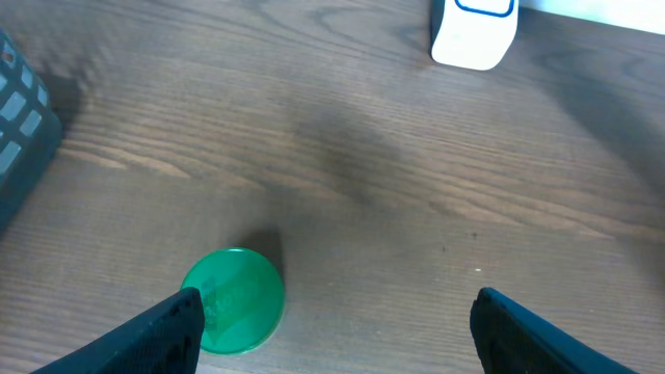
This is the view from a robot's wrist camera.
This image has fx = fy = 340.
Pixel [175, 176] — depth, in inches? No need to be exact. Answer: roughly 13 in
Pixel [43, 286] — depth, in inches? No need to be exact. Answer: roughly 11 in
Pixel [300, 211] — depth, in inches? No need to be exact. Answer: roughly 13 in
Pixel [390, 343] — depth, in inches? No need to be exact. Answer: roughly 11 in
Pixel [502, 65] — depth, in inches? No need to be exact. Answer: roughly 17 in
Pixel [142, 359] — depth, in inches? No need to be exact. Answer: roughly 3 in
